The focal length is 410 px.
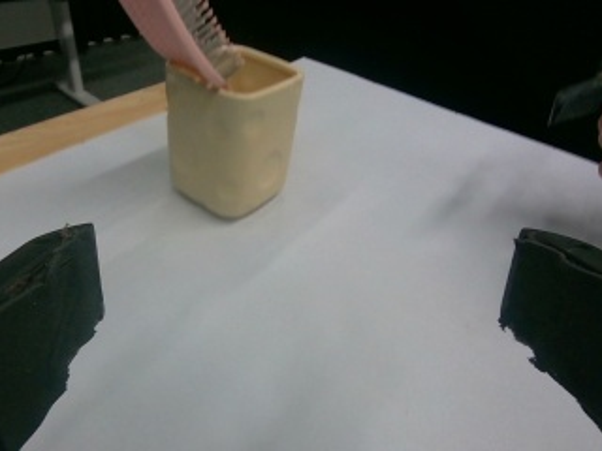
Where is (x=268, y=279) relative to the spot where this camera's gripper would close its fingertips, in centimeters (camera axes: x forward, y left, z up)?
(17.9, 2.3, -3.1)

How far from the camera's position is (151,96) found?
0.518 metres

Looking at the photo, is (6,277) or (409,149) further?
(409,149)

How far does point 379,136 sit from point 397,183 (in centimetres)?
9.2

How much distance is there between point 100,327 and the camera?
0.778 ft

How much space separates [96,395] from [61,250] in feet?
0.575

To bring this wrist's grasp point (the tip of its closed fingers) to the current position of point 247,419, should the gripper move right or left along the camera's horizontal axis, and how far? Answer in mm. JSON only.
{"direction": "left", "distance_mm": 28}

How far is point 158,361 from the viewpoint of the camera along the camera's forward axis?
229 millimetres

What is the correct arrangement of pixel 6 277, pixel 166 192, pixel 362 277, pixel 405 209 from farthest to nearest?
pixel 405 209
pixel 166 192
pixel 362 277
pixel 6 277

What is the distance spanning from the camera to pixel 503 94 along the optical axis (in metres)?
1.084

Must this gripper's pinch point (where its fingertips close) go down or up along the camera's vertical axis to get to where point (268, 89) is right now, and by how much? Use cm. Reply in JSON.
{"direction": "up", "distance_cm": 9.9}

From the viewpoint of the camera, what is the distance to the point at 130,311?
0.251m

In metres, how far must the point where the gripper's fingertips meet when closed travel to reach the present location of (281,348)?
0.154

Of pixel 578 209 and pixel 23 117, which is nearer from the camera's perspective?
pixel 578 209

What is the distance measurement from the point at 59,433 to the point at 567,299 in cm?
22.1

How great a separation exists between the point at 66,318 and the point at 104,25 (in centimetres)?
252.1

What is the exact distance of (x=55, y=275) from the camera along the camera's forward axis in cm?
6.7

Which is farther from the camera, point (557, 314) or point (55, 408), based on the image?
point (55, 408)

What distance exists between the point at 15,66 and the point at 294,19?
1.369 metres

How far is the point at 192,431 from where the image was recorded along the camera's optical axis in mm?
205

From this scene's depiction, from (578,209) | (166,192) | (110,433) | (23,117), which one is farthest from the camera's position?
(23,117)

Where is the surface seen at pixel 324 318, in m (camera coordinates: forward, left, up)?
(0.276, -0.015, -0.062)

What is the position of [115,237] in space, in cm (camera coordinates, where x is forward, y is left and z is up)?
(29.5, 13.9, -0.9)

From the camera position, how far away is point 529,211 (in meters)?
0.419

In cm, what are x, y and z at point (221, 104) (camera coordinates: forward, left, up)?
(26.3, 5.2, 7.9)

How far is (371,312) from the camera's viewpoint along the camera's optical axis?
0.287 m
